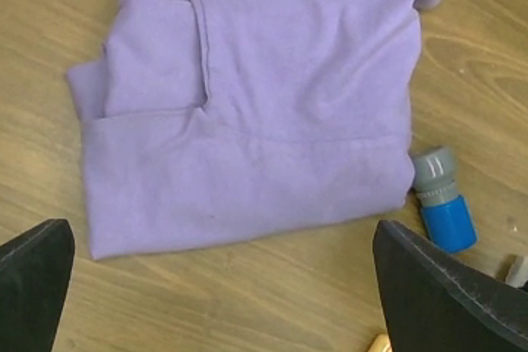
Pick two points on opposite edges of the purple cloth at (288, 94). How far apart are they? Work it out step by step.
True size ~ 19.6 cm
Edges: (76, 66), (408, 111)
Size in the image = sqrt((408 - 76)**2 + (111 - 66)**2) = 335 px
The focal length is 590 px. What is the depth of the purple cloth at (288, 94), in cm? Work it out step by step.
Distance from the camera = focal length * true size / size in the image = 590 * 19.6 / 335 = 34.5 cm
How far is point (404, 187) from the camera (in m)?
0.342
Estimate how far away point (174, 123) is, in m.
0.323
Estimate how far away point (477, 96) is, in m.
0.404
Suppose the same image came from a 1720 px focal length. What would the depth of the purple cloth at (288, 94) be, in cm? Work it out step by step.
Distance from the camera = focal length * true size / size in the image = 1720 * 19.6 / 335 = 100.6 cm
